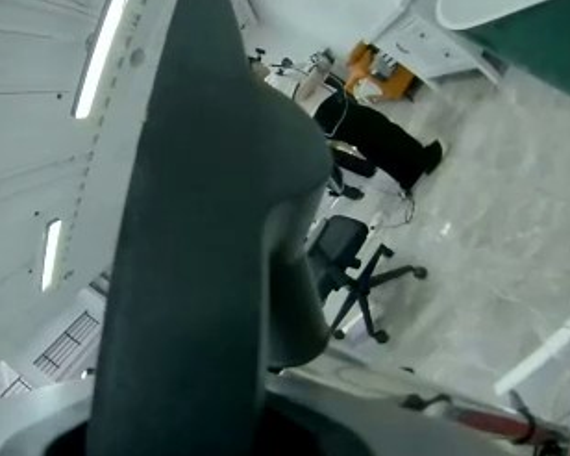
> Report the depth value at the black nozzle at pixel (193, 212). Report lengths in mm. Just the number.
84
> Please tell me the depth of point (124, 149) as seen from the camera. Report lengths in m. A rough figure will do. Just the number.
3.39
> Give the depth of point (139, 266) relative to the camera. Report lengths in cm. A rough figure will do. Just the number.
7
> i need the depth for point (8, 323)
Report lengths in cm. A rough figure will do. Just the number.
246
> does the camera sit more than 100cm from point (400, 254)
yes
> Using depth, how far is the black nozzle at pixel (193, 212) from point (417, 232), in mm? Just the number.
1807
